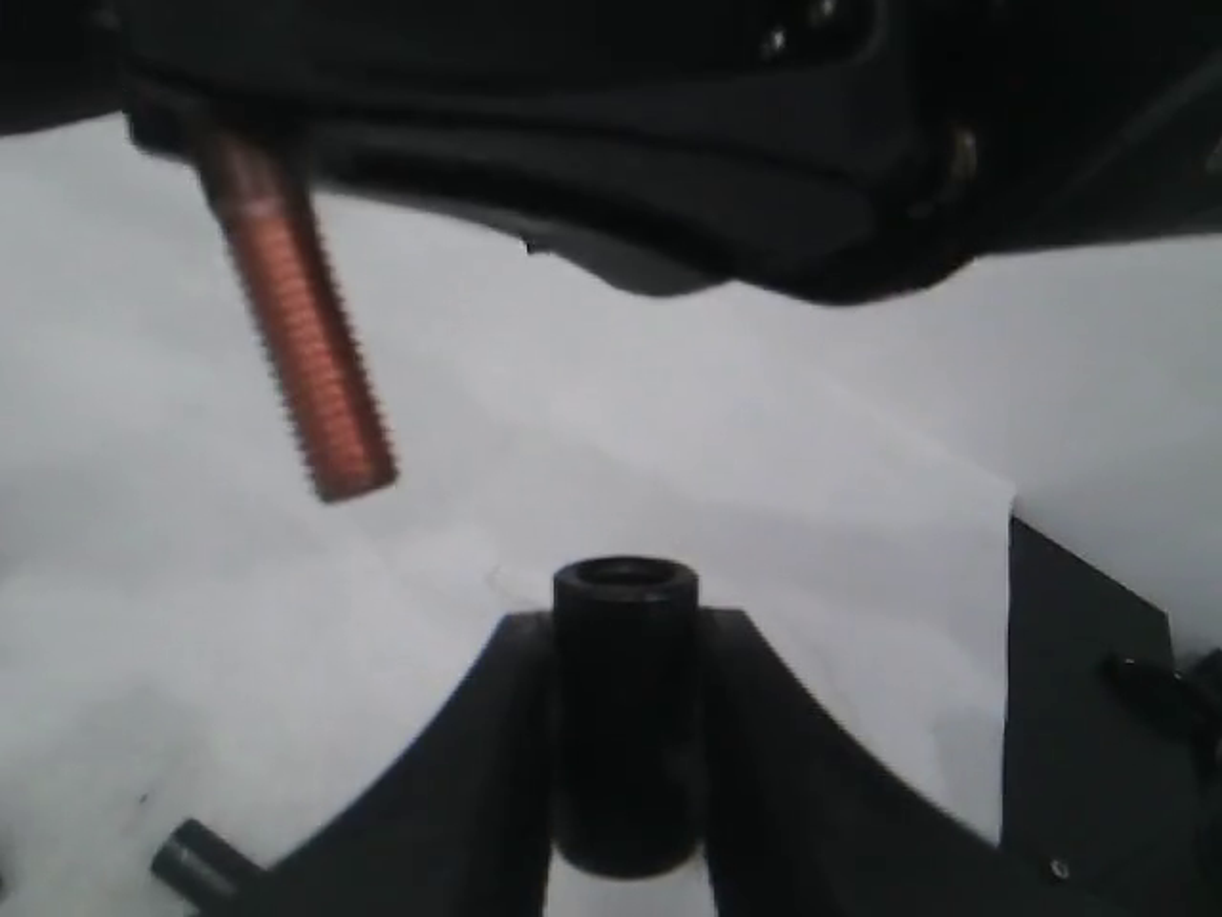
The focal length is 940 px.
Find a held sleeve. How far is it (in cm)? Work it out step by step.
Position in the image: (627, 650)
Edge pixels: (626, 556), (626, 877)
Size in pixels = 877 - 556 = 321 px
Real size ≈ 3.6 cm
Depth = focal length * real size / size in pixels = 940 * 3.6 / 321 = 10.5 cm
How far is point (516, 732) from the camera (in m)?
0.087
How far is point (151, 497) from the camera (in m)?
0.359
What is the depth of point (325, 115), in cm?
8.2
